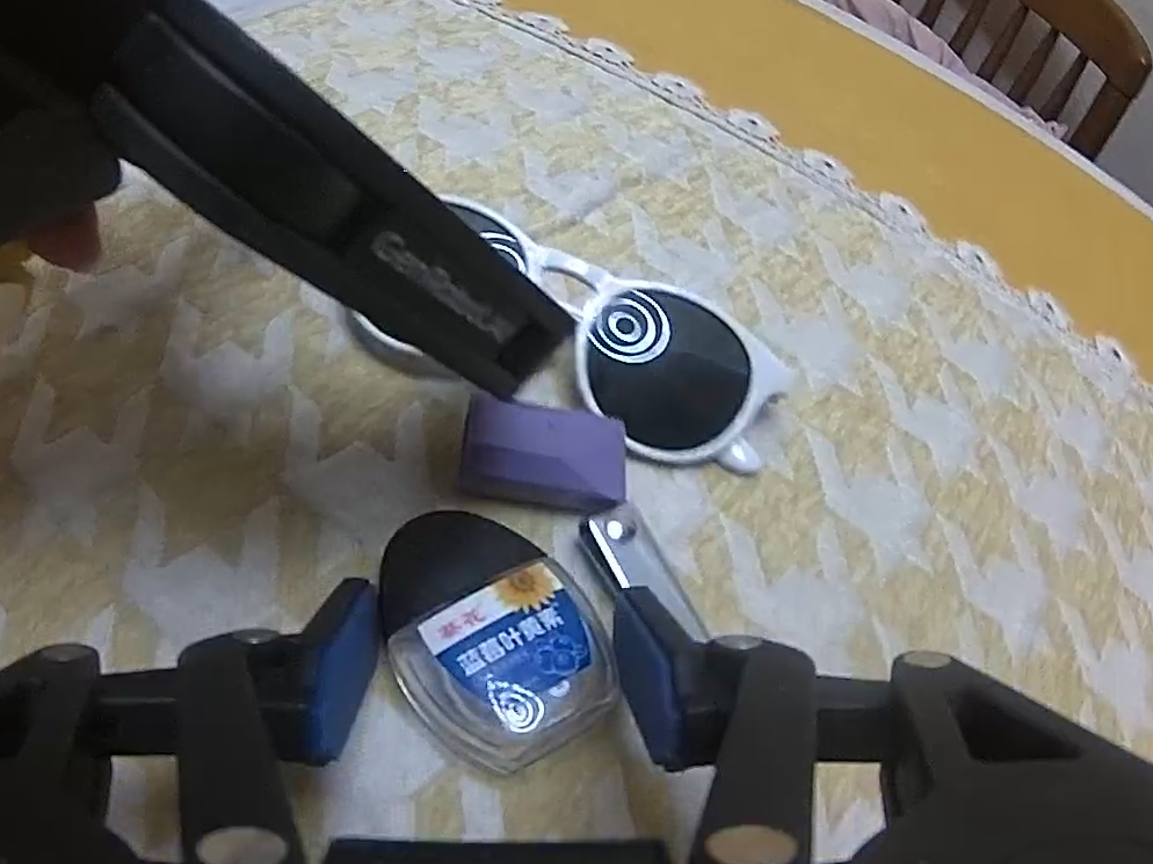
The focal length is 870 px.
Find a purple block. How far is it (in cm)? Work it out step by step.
Location: (528, 454)
Endpoints: (463, 442), (625, 466)
Size in pixels = √((625 − 463)² + (466 − 442)²) = 164 px
True size ≈ 3.7 cm
Distance from the camera = focal length × true size ÷ size in pixels = 870 × 3.7 ÷ 164 = 19.6 cm
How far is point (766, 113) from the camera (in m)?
0.341
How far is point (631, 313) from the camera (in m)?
0.214
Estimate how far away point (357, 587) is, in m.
0.132
